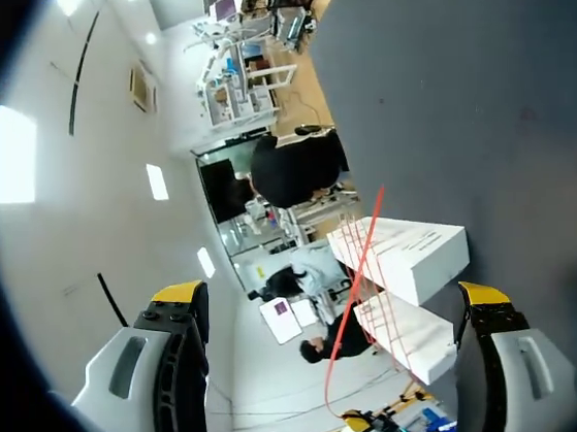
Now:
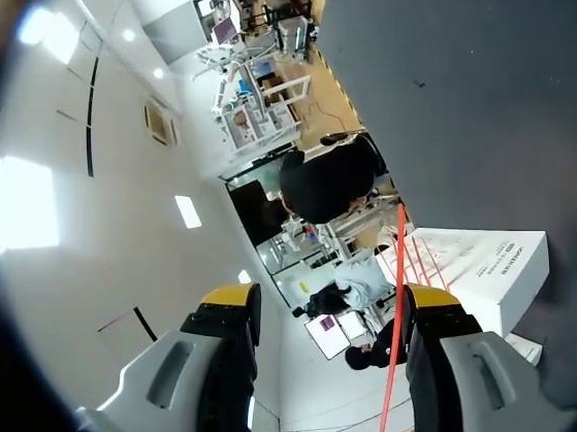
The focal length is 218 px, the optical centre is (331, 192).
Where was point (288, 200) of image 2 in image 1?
[256, 183]
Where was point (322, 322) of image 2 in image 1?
[276, 306]
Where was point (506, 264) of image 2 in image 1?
[424, 244]
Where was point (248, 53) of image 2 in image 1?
[242, 33]
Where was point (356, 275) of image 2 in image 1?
[312, 261]
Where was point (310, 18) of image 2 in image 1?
[309, 10]
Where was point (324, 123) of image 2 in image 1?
[301, 113]
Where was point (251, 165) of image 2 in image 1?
[223, 143]
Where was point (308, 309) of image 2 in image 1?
[263, 293]
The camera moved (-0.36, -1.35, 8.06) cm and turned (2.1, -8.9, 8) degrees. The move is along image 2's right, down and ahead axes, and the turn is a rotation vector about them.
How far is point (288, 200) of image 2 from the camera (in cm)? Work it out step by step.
Same point in image 1: (256, 183)
Lens distortion: small
Without the rotation = (256, 183) rotated by (-2.1, 8.9, -8) degrees = (292, 199)
Shift in x = 292 - 288 = 4 px, too small to triangulate
Depth by eye: about 140.6 cm
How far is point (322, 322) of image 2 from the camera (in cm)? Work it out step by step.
Same point in image 1: (276, 306)
Lens distortion: too large to triangulate
Depth by eye: about 217.8 cm
